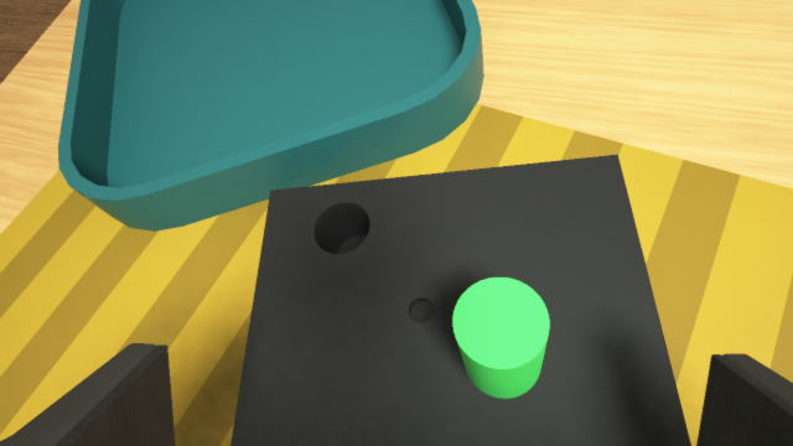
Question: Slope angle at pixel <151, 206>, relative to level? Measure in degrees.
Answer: About 90 degrees

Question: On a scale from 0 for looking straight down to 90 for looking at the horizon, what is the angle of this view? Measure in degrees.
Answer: About 31 degrees

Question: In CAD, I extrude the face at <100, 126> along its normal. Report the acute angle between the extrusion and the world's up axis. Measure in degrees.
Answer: About 90 degrees

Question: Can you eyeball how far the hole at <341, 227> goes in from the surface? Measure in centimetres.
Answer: About 3 centimeters

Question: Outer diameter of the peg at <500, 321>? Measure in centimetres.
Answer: About 2 centimeters

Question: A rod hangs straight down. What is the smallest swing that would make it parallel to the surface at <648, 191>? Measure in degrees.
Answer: About 90 degrees

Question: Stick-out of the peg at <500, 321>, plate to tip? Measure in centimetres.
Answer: About 4 centimeters

